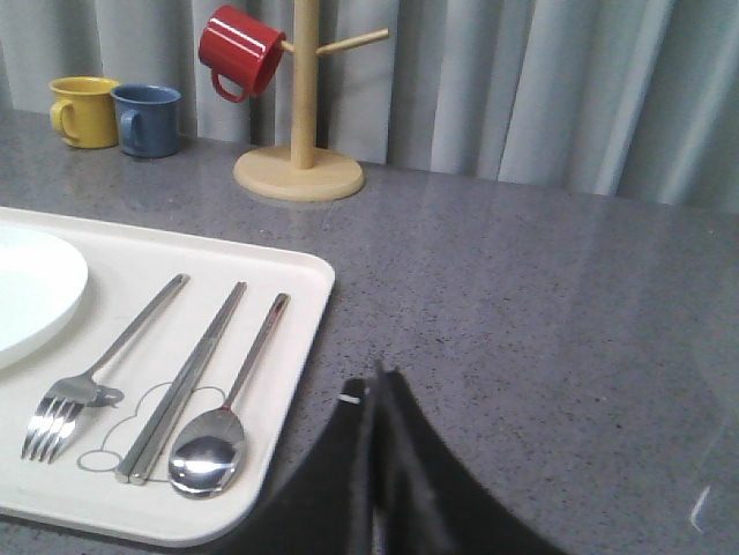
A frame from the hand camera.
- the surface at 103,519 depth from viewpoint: 266 mm
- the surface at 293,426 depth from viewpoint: 329 mm
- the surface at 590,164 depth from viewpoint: 697 mm
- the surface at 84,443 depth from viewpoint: 303 mm
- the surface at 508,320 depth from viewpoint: 443 mm
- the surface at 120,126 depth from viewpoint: 642 mm
